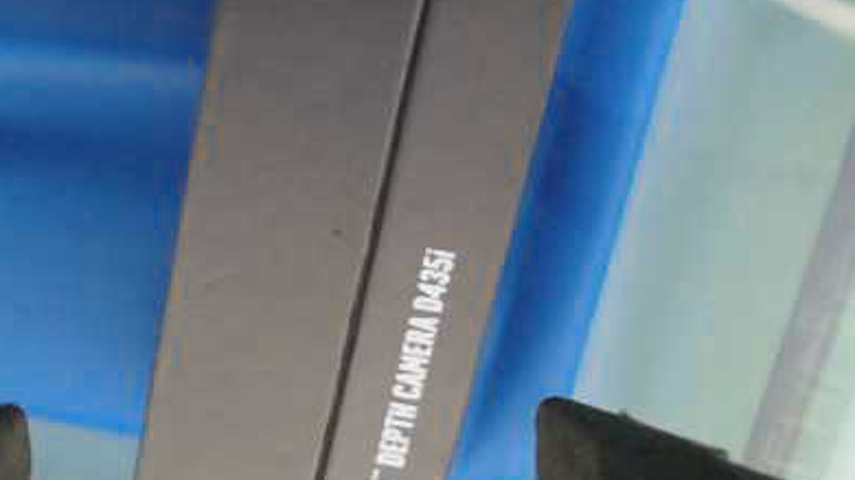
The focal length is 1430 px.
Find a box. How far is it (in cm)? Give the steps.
Pixel: (336, 259)
Opposite edges: (181, 220), (497, 284)
Size in the image = √((497 − 181)² + (284 − 220)²) = 322 px
Physical size ≈ 5.2 cm
Depth = focal length × physical size ÷ size in the image = 1430 × 5.2 ÷ 322 = 23.1 cm
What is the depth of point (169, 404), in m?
0.238
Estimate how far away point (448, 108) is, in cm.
21.9
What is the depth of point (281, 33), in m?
0.218
